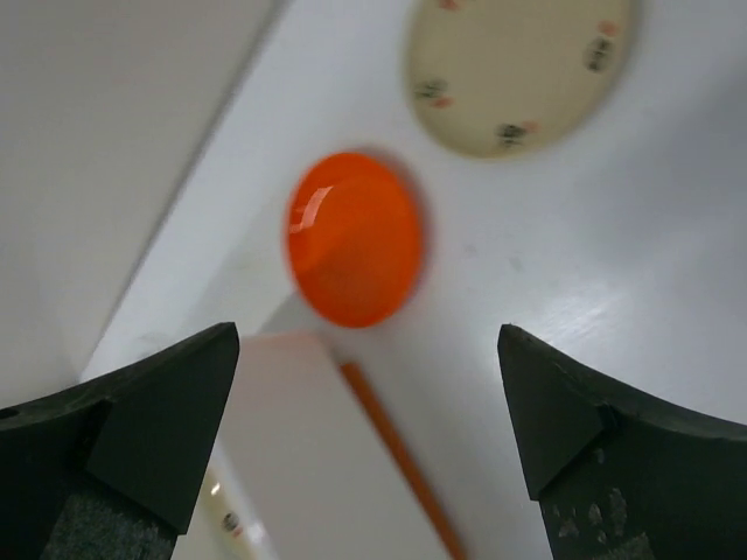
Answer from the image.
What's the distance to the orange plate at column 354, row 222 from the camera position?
around 16.6 inches
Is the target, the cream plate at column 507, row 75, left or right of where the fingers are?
right
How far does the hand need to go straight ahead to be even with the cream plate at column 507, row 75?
around 9.5 inches
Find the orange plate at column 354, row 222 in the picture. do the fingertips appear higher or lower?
lower
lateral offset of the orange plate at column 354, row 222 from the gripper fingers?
left 0.9 inches
